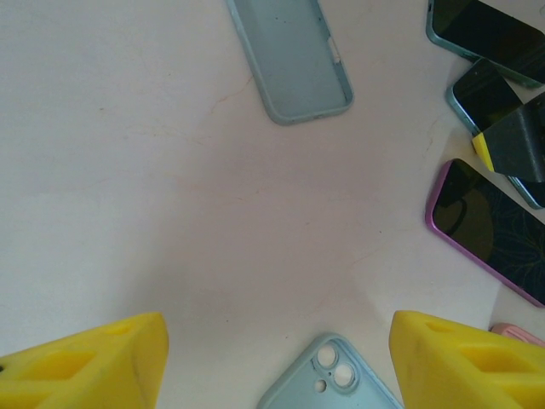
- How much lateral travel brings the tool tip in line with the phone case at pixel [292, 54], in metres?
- right: 0.012 metres
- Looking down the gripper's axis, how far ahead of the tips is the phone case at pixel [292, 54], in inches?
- 8.8 inches
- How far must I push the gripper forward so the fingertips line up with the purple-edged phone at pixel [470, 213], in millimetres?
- 178 millimetres
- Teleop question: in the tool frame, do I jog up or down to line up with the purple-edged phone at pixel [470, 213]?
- down
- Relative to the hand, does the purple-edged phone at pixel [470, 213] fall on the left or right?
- right
